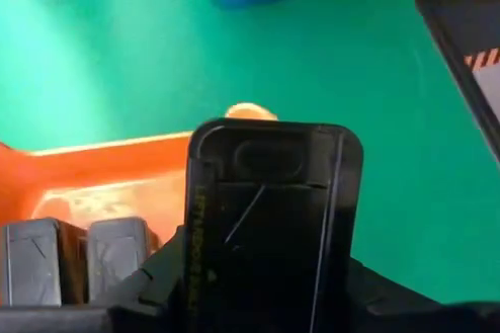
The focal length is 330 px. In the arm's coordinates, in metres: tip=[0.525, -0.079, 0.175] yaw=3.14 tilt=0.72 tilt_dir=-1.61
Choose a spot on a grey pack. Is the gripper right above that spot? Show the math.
Grey pack: pixel (270, 233)
Going straight down, the gripper lands at: (237, 242)
Offset right in the picture ≈ 0.001 m
Offset up in the picture ≈ -0.007 m (measured in the arm's xy plane; from this camera angle, the point appears above the landing spot)
Picture right, in the arm's axes = (cos(yaw), sin(yaw)) = (cos(3.14), sin(3.14)) = (-1.000, 0.002)
Picture up, in the arm's axes = (-sin(yaw), cos(yaw)) = (-0.002, -1.000)
Move = offset right × picture right + offset up × picture up = 0.001 × (-1.000, 0.002) + (-0.007) × (-0.002, -1.000) = (-0.001, 0.007) m
Target = tip + move = (0.525, -0.079) + (-0.001, 0.007) = (0.524, -0.072) m
Distance to move = √((-0.001)² + 0.007²) = 0.007 m
Lined up (within 0.02 m)? 0.007 < 0.02, so yes
